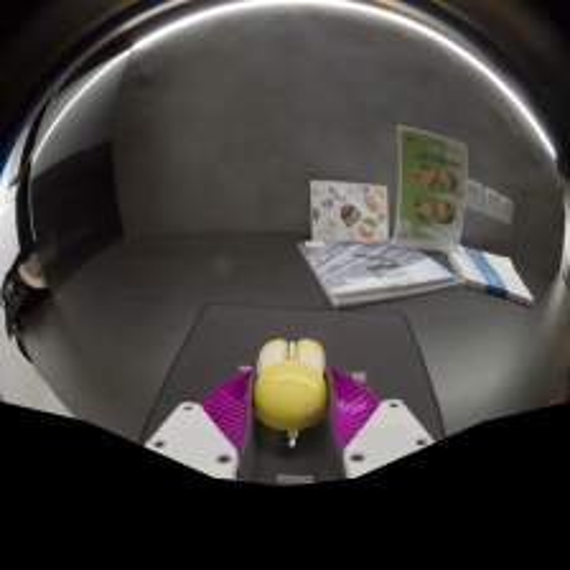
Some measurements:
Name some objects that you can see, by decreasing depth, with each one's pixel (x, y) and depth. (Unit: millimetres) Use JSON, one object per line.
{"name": "white illustrated card", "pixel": [342, 212], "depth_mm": 521}
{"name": "magazine", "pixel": [372, 271], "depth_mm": 396}
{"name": "green sign", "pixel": [433, 169], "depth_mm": 394}
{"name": "black mat", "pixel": [225, 339], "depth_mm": 270}

